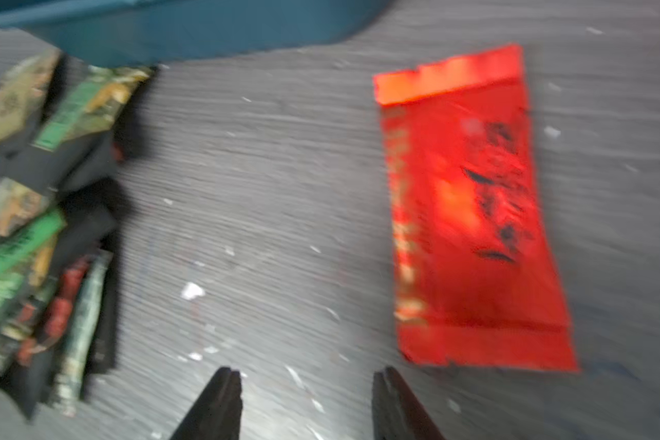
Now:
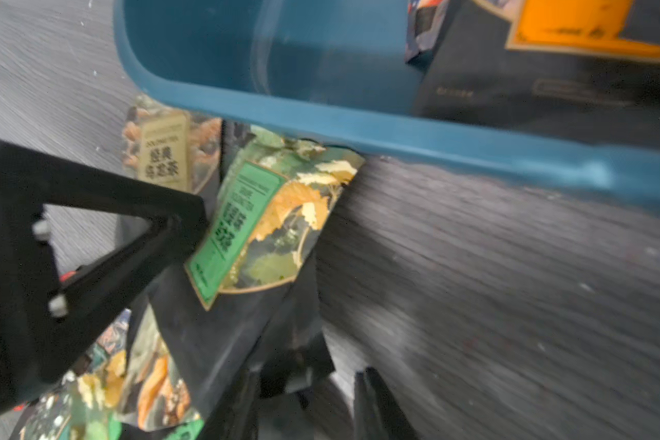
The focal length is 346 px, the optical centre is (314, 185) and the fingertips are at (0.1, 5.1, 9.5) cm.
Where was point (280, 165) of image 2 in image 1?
[105, 79]
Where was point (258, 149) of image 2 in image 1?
[94, 76]
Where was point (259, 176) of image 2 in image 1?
[90, 86]
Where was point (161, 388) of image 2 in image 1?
[15, 212]
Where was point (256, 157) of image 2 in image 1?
[91, 79]
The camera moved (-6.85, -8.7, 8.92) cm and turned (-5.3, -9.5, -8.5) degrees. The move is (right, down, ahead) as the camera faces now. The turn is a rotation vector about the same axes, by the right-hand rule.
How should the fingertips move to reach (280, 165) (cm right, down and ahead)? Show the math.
In image 1: (105, 79)
Lens distortion: small, but non-square pixels can throw off triangulation
Depth by eye ≈ 12.1 cm
Right of the camera = (x − centre x) × depth ÷ focal length = (280 − 314) × 12.1 ÷ 346 = -1.2 cm
Down from the camera = (y − centre y) × depth ÷ focal length = (165 − 185) × 12.1 ÷ 346 = -0.7 cm
From the fingertips = (right, down, depth) − fingertips = (-1.2, -0.7, 12.1) − (0.1, 5.1, 9.5) = (-1.3, -5.8, 2.6) cm
Would closing now pinch that exact spot? no
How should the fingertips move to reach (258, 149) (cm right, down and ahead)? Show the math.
In image 1: (94, 76)
Lens distortion: small
With the camera's turn undone = (94, 76) rotated by (5.3, 9.5, 8.5) degrees = (180, 24)
Disparity in y = 24 − 149 = -125 px
Pixels from centre = 24 − 185 = -161 px
Depth = (focal length × move down − pixels from centre × move ahead) ÷ disparity = (346 × (-8.7) − (-161) × 8.92) ÷ (-125) = (-3010.2 − (-1436.12)) ÷ (-125) = -1574.08 ÷ (-125) = 12.6 cm
Right of the camera = (x − centre x) × depth ÷ focal length = (258 − 314) × 12.6 ÷ 346 = -2.0 cm
Down from the camera = (y − centre y) × depth ÷ focal length = (149 − 185) × 12.6 ÷ 346 = -1.3 cm
From the fingertips = (right, down, depth) − fingertips = (-2.0, -1.3, 12.6) − (0.1, 5.1, 9.5) = (-2.1, -6.4, 3.1) cm
Would closing now pinch that exact spot? no
